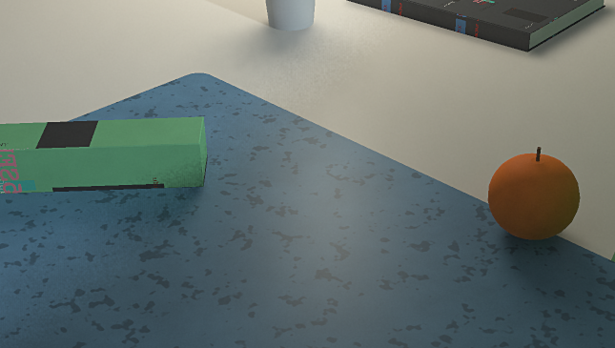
how far away is the box at (89, 155) from the camera in this shot
A) 42.1 in
B) 63.6 in
C) 27.8 in
=> C
how far away is the point at (9, 172) from the camera in this shot
A) 28.1 in
B) 4.0 in
C) 14.7 in
D) 7.7 in
=> A
how far away is the point at (21, 156) from the camera in this shot
A) 27.8 in
B) 45.8 in
=> A
how far away is the point at (246, 226) from the camera in this shot
A) 63.0 in
B) 40.9 in
C) 26.6 in
D) 97.0 in
=> C
